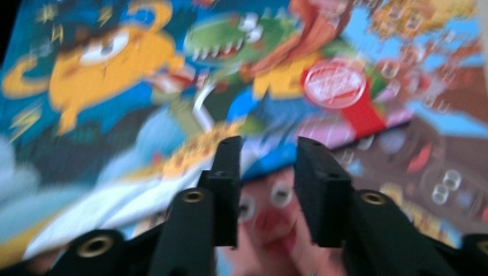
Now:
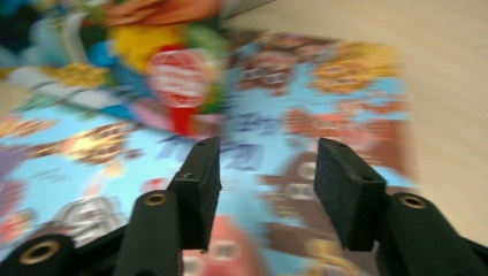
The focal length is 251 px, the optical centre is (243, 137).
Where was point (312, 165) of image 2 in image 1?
hidden
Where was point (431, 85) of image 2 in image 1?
out of view
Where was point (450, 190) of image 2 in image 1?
out of view
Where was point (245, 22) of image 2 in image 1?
out of view
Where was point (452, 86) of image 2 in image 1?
out of view
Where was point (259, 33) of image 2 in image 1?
out of view
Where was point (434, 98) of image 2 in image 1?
out of view
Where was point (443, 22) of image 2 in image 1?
out of view
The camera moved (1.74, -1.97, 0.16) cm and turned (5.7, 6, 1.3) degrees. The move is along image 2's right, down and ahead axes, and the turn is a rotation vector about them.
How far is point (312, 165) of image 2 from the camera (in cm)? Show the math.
Same point in image 1: hidden, so can't triangulate
Estimated depth ≈ 14.5 cm
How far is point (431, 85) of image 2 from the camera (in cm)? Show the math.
Same point in image 1: out of view, so can't triangulate
Estimated depth ≈ 22.4 cm
